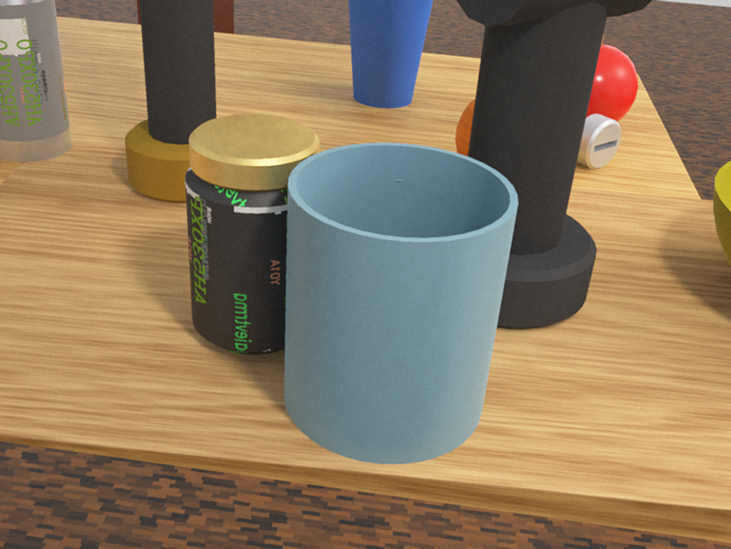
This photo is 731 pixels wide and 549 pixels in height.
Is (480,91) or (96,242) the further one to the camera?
(96,242)

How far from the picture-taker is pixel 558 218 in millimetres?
430

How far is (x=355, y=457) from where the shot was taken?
0.345 m

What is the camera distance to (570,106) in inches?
15.49

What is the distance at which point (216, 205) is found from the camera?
1.175 feet

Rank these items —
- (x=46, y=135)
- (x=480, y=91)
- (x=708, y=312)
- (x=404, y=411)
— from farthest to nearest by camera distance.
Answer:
(x=46, y=135)
(x=708, y=312)
(x=480, y=91)
(x=404, y=411)

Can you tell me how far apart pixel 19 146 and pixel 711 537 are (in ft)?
1.555

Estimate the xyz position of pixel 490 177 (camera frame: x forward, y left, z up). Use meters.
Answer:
(0.349, -0.051, 0.040)

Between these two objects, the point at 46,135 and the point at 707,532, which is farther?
the point at 46,135

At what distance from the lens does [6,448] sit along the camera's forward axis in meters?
1.373

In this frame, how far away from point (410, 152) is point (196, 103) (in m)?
0.200

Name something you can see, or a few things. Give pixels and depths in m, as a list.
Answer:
- jar (242,227): 0.360 m

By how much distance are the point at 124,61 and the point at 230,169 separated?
479 mm

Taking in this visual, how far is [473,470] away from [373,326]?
0.265ft

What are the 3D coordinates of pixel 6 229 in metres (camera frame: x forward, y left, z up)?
(0.490, 0.208, 0.026)

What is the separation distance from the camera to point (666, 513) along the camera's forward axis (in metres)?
0.353

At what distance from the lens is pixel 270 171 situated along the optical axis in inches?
13.83

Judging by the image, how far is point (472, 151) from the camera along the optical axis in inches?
16.75
